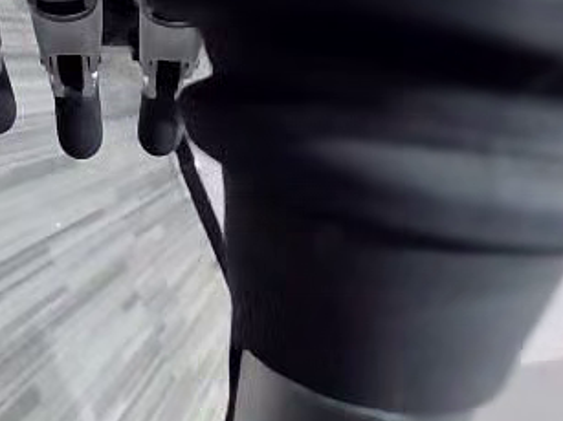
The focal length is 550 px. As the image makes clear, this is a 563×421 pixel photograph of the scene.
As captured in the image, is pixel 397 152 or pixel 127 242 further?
pixel 127 242

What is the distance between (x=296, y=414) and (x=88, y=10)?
0.099 m

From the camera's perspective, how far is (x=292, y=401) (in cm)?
7.3

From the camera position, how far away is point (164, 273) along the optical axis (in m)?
1.094

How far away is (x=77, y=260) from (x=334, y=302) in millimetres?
863

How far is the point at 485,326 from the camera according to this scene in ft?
0.216

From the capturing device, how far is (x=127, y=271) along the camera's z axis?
0.975 m

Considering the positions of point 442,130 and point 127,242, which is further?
point 127,242

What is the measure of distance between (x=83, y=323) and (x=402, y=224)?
2.785 ft

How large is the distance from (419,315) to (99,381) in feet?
2.776

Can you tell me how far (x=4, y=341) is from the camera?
0.663m

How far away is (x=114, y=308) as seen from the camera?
906mm

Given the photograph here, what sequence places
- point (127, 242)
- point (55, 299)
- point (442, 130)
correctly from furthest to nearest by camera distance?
1. point (127, 242)
2. point (55, 299)
3. point (442, 130)

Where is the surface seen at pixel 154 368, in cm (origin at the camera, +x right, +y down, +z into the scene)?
(-22.7, 28.4, 96.2)

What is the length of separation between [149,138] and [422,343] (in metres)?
0.118

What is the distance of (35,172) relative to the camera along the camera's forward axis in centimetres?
82.9

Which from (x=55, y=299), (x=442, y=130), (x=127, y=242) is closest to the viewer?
(x=442, y=130)

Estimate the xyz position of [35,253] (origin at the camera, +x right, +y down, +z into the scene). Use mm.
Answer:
(-365, 64, 772)

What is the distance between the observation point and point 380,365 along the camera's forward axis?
0.066 m

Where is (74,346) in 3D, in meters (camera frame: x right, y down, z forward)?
(-0.310, 0.205, 0.785)

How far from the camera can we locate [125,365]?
88.7cm

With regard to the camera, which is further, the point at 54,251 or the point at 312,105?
the point at 54,251
